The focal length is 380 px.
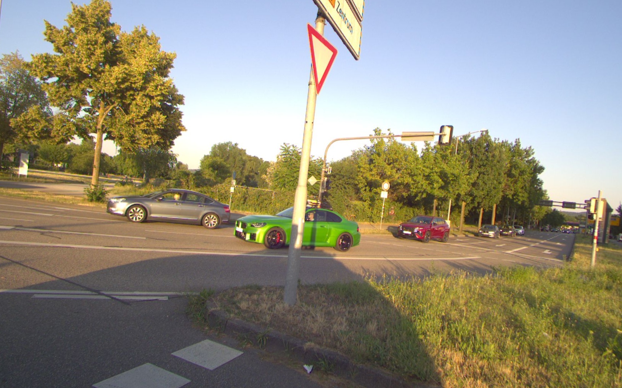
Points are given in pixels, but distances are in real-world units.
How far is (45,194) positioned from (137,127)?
285 inches

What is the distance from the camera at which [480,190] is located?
3995 cm

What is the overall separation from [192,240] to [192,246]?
0.98 m

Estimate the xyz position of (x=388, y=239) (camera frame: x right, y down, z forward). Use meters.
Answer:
(4.72, 2.65, 22.79)

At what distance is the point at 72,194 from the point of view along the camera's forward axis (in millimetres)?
23763

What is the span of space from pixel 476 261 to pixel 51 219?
50.9 feet

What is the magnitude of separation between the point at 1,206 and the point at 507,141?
59.7 meters

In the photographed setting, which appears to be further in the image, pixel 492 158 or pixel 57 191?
pixel 492 158

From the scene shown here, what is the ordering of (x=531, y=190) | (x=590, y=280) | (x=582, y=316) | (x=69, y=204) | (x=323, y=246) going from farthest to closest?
(x=531, y=190) → (x=69, y=204) → (x=323, y=246) → (x=590, y=280) → (x=582, y=316)

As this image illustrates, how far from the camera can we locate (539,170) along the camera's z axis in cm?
5403

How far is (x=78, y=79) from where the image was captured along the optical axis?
62.9 feet

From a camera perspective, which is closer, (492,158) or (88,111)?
(88,111)

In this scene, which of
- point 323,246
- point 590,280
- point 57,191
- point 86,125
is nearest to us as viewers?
point 590,280

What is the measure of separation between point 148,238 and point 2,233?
3270 millimetres

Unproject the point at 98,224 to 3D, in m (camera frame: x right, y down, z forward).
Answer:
(-7.05, 0.97, 12.49)

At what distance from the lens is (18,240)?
310 inches

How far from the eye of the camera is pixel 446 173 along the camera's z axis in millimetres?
35229

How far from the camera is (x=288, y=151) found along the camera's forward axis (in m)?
32.8

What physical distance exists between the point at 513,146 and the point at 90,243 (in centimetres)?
6091

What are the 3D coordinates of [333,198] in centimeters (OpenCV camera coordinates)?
(200, 41, 3313)

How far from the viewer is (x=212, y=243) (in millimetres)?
11533

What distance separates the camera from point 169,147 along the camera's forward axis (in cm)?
2397

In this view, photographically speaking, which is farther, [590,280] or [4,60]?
[4,60]
